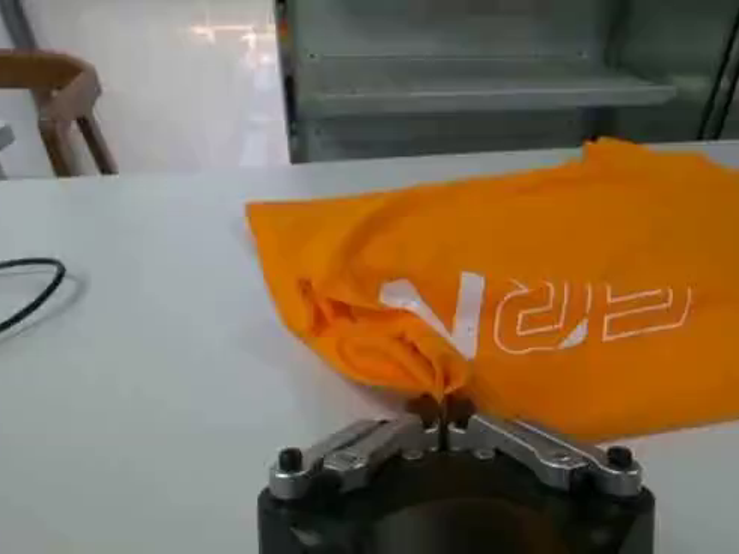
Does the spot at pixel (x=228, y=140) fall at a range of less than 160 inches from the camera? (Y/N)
Y
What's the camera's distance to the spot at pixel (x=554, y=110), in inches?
57.7 inches, roughly.
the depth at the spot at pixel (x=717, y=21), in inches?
Its depth is about 40.5 inches.
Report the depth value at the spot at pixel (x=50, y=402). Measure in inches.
About 10.1 inches.
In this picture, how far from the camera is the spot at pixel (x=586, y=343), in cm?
It's 26.2 centimetres away.
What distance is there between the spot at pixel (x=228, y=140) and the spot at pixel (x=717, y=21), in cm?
Just about 134.6 centimetres.
